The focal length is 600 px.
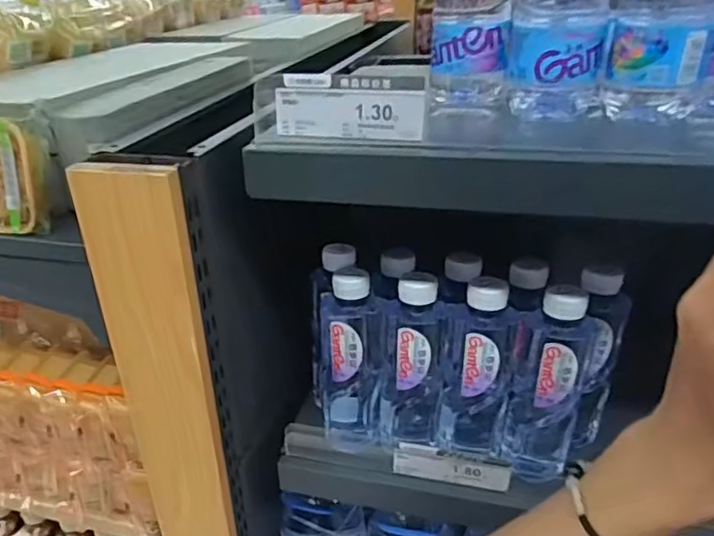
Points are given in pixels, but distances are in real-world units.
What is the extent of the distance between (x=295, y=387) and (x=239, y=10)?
0.927m

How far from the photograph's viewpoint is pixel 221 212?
0.478m

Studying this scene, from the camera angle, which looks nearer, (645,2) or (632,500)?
(632,500)

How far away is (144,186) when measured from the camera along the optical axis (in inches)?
16.03

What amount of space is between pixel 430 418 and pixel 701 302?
32.9cm

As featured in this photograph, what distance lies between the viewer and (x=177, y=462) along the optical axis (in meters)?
0.519

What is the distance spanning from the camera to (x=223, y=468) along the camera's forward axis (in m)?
0.523

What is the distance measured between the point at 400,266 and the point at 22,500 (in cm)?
50.6

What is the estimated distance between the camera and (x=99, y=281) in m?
0.449

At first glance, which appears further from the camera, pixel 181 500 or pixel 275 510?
pixel 275 510

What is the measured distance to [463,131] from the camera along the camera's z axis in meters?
0.549

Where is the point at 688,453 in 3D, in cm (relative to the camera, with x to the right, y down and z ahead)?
(14.7, 8.4, 27.1)

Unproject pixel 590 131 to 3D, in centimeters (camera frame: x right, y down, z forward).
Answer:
(18.0, -10.3, 50.3)

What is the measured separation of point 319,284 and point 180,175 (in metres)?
0.200

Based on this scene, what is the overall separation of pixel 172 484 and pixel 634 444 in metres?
0.408

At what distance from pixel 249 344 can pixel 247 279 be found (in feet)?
0.212

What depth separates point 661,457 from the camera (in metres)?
0.283

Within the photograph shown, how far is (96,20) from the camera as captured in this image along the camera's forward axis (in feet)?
2.662

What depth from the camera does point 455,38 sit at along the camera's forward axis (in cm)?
53.0

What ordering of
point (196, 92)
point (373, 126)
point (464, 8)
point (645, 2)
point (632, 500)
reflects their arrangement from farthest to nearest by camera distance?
point (196, 92) → point (464, 8) → point (645, 2) → point (373, 126) → point (632, 500)

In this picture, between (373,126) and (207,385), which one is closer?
(373,126)

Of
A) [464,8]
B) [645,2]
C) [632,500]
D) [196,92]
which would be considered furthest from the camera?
[196,92]

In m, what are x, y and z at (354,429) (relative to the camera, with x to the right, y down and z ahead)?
(-0.003, 0.160, 0.577)
